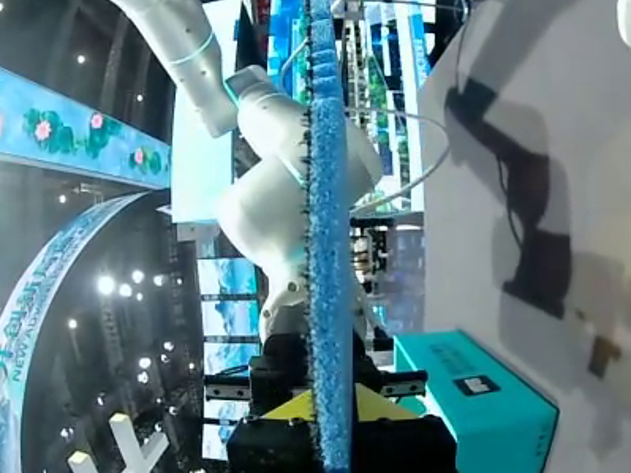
- What distance is there between the insole at x=324, y=201 and the surface at x=457, y=57?
- 0.66 m
- is the insole at x=324, y=201 closer than 0.1 m to the camera
- Yes
- Give me the depth of the surface at x=241, y=342.
- 6.85 m
- The surface at x=457, y=57 is how far from the camera?
- 0.56 m
- What is the distance between the camera and the surface at x=184, y=472?
- 5.84 m
- I need the actual distance from the surface at x=119, y=203 to the surface at x=241, y=342, not the on-screen one.
- 3.82 m
